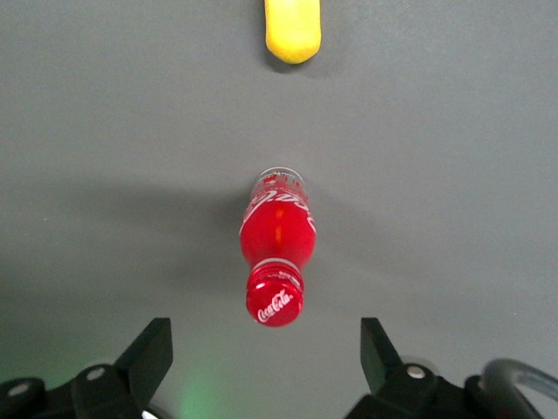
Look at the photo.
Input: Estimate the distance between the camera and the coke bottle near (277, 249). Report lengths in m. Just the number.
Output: 0.181
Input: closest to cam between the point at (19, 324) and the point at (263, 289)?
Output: point at (263, 289)
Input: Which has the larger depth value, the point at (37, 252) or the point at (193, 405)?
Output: point at (193, 405)
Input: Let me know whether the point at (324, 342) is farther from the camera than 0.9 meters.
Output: No.
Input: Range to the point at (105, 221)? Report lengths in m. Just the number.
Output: 0.333
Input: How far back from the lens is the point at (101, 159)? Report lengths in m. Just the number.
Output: 0.314
